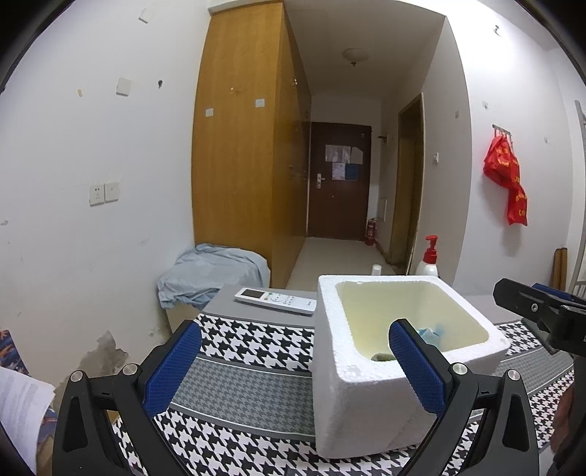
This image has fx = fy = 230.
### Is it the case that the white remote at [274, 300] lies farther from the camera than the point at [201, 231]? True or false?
False

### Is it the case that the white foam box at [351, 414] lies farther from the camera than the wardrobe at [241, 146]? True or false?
False

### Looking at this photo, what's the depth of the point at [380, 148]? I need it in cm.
330.4 centimeters

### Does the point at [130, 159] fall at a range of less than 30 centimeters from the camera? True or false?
False

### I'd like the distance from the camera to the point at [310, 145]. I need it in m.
3.485 meters

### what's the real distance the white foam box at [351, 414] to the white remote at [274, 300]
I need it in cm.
37.4 centimeters

